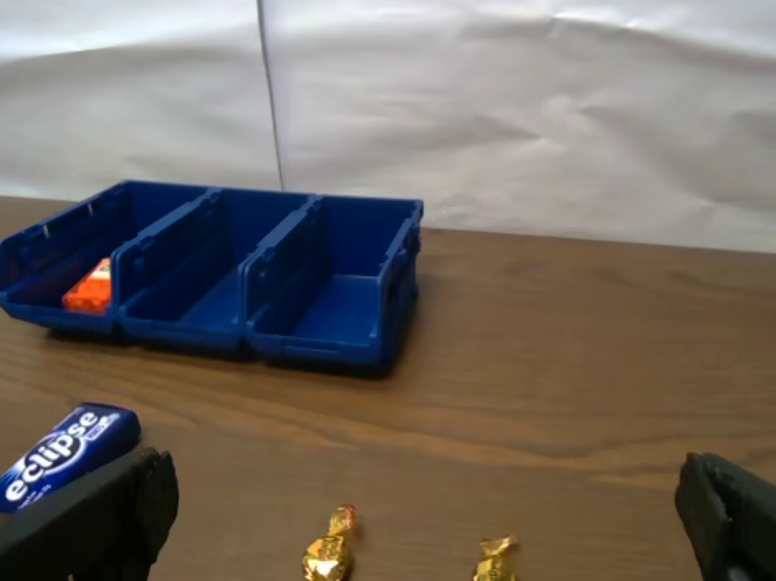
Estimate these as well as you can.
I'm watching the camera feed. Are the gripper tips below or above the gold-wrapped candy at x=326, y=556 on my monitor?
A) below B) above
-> B
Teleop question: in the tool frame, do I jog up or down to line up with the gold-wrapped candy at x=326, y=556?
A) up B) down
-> B
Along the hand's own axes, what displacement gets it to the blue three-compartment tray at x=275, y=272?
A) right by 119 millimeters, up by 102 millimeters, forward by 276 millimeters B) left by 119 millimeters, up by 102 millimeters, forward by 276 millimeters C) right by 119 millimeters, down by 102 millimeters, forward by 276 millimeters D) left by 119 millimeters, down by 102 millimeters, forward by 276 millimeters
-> D
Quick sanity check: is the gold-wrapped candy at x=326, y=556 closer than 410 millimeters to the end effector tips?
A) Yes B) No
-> A
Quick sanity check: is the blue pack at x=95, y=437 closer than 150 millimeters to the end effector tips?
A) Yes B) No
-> B
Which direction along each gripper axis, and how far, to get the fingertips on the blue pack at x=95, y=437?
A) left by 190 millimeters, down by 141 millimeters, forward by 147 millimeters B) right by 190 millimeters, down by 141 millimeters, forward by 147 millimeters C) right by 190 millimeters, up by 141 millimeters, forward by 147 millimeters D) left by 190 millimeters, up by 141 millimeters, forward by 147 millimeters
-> A
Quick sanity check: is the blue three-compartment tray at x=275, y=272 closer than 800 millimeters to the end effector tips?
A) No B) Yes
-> B
